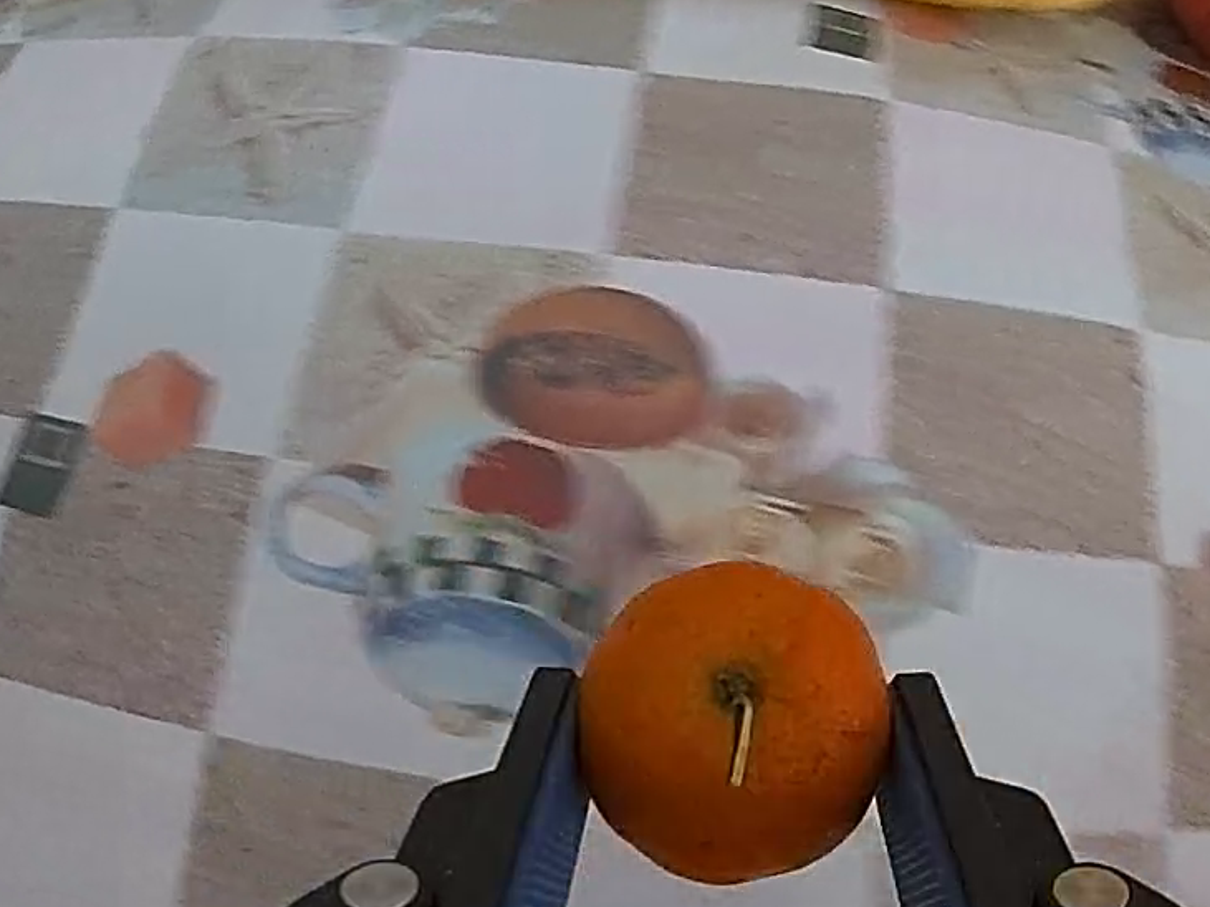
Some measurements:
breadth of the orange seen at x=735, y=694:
0.03 m
